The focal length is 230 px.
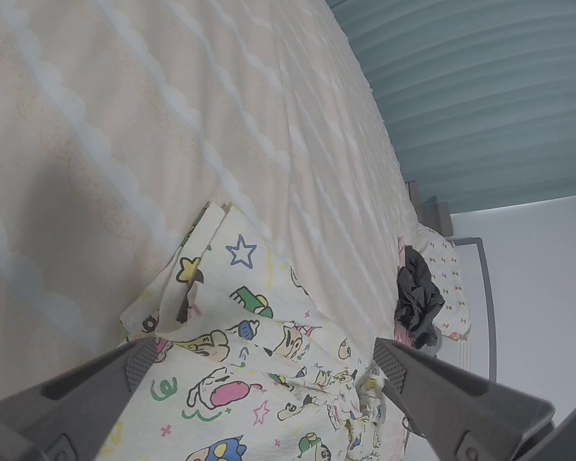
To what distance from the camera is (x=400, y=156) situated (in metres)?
1.509

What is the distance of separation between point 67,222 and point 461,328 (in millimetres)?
1565

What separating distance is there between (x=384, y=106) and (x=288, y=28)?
116.9cm

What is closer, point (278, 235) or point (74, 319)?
point (74, 319)

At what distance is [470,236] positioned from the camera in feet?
4.937

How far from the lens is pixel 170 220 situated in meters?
0.144

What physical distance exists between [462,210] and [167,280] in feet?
7.091

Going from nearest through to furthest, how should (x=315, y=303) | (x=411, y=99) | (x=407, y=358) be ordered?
(x=407, y=358), (x=315, y=303), (x=411, y=99)

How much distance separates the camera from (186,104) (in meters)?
0.163

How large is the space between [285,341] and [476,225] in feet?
6.544

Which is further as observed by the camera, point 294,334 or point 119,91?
point 294,334

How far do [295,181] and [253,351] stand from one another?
197mm

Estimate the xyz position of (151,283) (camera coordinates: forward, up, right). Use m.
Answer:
(0.127, -0.033, -0.085)

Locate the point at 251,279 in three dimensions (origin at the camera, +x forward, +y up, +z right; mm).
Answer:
(174, -38, -28)

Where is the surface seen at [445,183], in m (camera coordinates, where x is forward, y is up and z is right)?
(1.553, 0.348, 1.191)

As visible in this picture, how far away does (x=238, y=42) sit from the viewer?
0.741ft

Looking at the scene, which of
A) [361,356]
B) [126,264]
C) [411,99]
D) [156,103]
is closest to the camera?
[126,264]

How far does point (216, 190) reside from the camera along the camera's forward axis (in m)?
0.180

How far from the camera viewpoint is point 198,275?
5.62 inches

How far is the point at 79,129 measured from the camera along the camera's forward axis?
0.317 ft

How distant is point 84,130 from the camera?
0.099 metres

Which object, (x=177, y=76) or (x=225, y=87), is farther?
(x=225, y=87)

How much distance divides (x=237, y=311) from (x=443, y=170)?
72.40 inches
